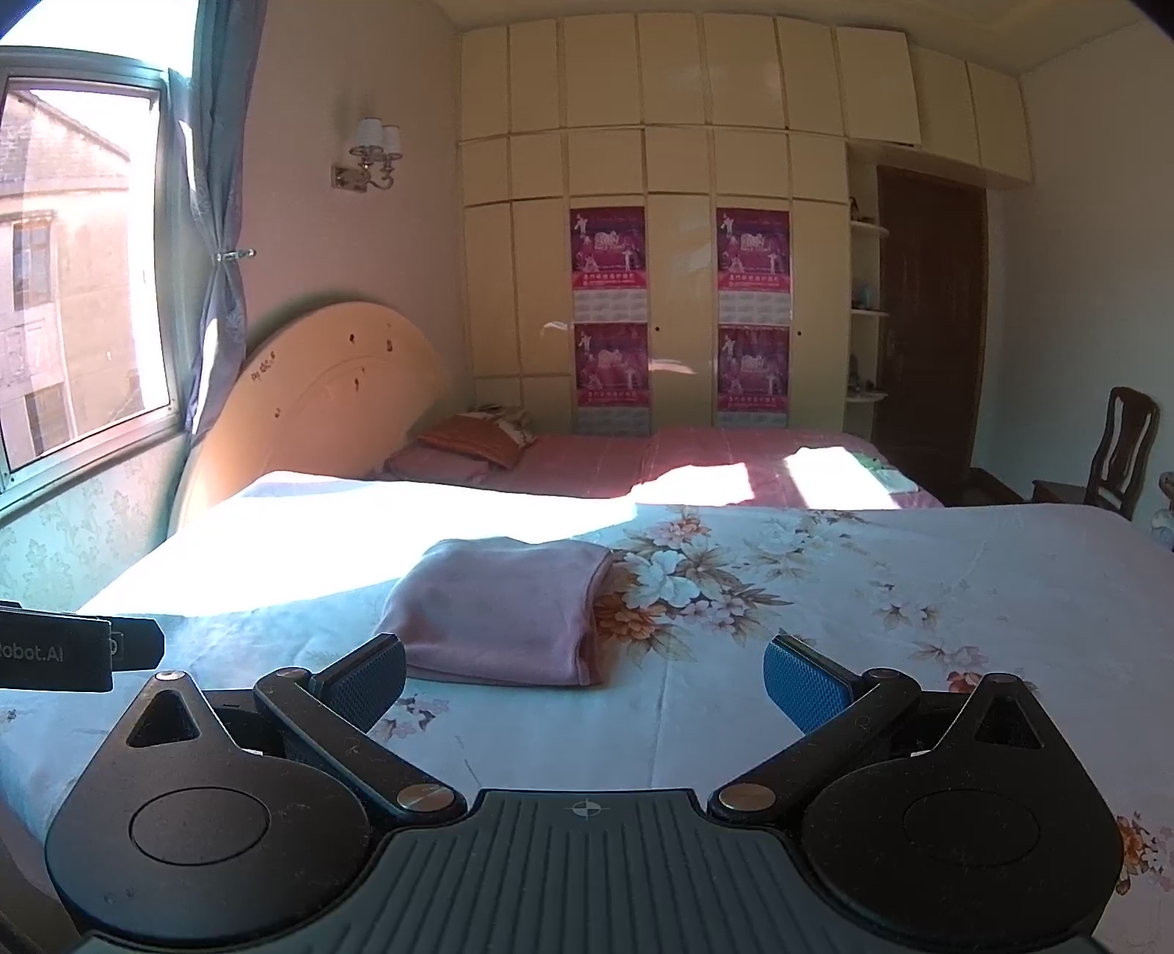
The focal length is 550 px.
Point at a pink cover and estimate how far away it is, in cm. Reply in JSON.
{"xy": [499, 610], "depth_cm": 58.5}
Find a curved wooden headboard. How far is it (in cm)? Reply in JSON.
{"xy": [332, 395], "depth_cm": 162.2}
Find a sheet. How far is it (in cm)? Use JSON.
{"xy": [291, 531], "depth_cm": 80.3}
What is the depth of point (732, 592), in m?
0.648
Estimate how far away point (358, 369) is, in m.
1.763
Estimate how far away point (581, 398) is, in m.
2.922
